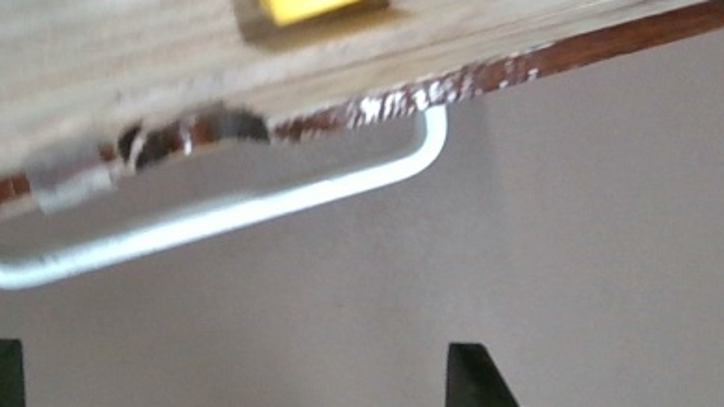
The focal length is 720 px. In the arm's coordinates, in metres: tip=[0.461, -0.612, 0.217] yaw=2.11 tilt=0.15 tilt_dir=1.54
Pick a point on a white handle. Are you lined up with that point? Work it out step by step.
White handle: pixel (227, 212)
Where the gripper would land: (207, 155)
Gap right in the image ~ 0.004 m
Gap up in the image ~ 0.008 m, ignoring height (the point only appears below the landing spot because of the viewpoint)
Image right, in the arm's axes = (cos(yaw), sin(yaw)) = (cos(2.11), sin(2.11)) = (-0.513, 0.858)
Image up, in the arm's axes = (-sin(yaw), cos(yaw)) = (-0.858, -0.513)
Move = gap right * image right + gap up * image up = 0.004 * (-0.513, 0.858) + 0.008 * (-0.858, -0.513) = (-0.009, -0.001) m
Goal = tip + move = (0.461, -0.612) + (-0.009, -0.001) = (0.452, -0.613) m
Length of the move = sqrt((-0.009)**2 + (-0.001)**2) = 0.009 m
Lined up (within 0.02 m)? 0.009 < 0.02, so yes
